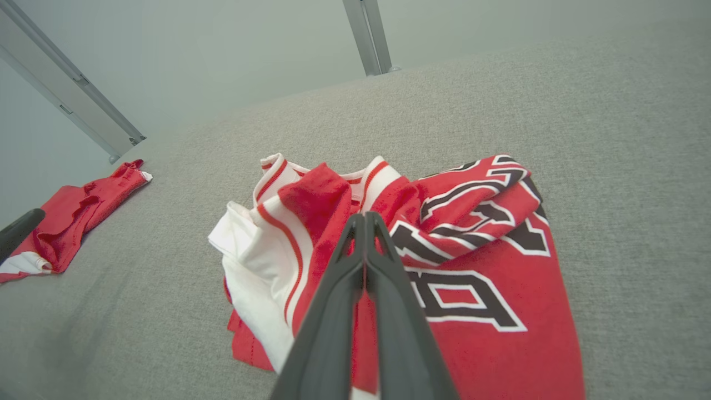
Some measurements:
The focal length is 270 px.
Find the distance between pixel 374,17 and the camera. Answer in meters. Roughly 0.641 m
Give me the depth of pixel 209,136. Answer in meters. Roughly 0.453 m
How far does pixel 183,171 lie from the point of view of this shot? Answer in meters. Roughly 0.391 m
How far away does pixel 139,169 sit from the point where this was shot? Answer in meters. Roughly 0.470 m
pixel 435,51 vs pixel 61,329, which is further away Pixel 435,51
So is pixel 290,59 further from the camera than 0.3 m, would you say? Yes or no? Yes
